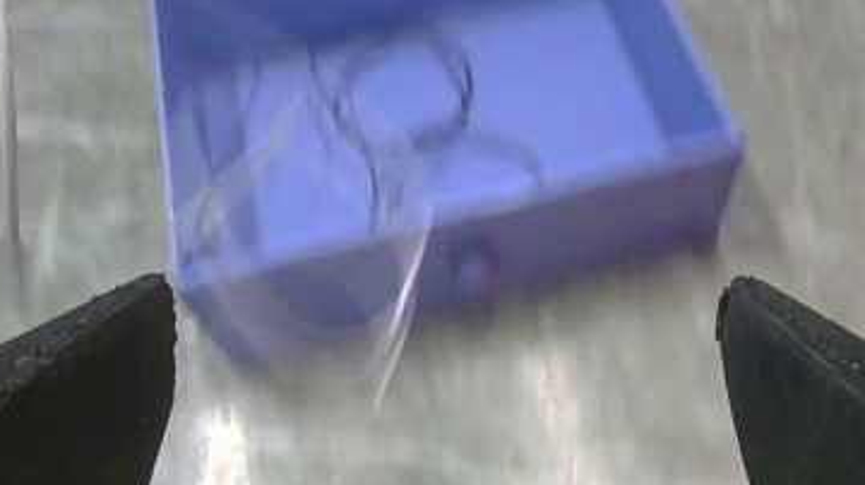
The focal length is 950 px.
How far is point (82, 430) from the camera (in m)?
0.11
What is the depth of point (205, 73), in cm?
48.8
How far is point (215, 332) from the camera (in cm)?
38.1
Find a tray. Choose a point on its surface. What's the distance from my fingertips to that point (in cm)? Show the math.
Where the fingertips would meet: pixel (445, 300), depth ≈ 14.9 cm
Tray: pixel (236, 18), depth ≈ 47.0 cm
Forward = object depth - fingertip depth = 47.0 - 14.9 = 32.1 cm
Right of the fingertips ≈ -11.6 cm
Down from the fingertips ≈ -10.0 cm
Total distance = √(forward² + right² + down²) = √(32.1² + (-11.6)² + (-10.0)²) = 35.6 cm
